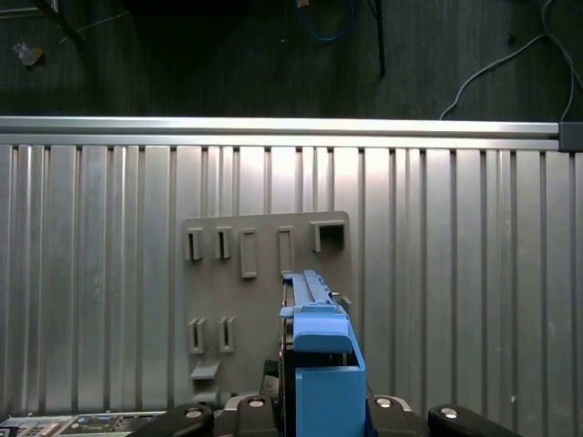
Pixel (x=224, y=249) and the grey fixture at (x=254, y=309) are 8.5 centimeters apart.
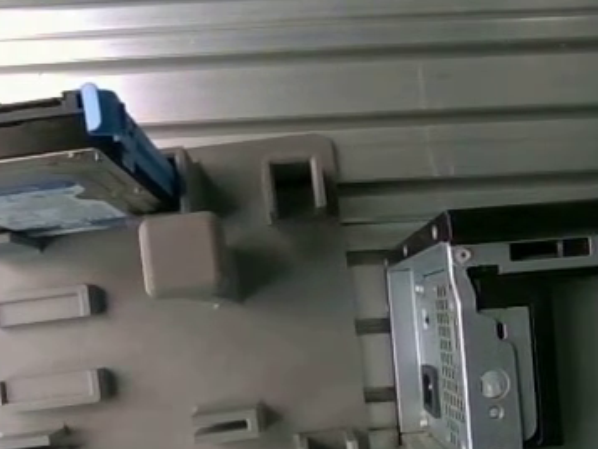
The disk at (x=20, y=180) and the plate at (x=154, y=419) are 16.7 centimeters apart.
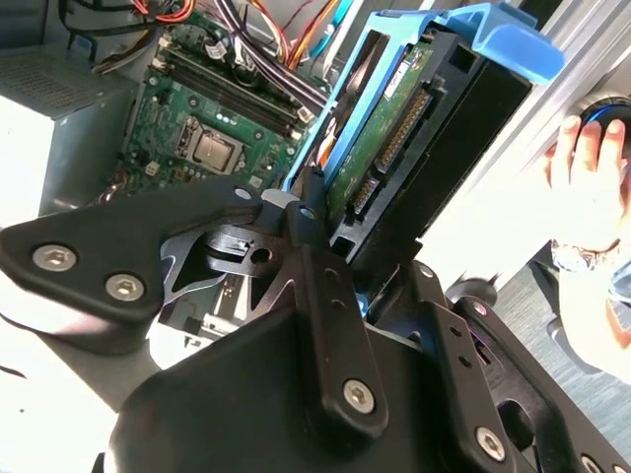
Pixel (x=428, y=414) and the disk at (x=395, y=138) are 7.0 centimeters apart.
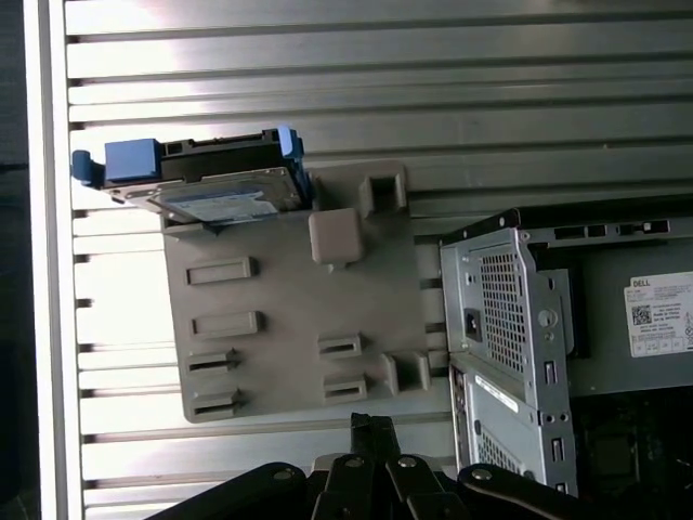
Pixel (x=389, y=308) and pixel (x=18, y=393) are 125.9 centimeters apart.
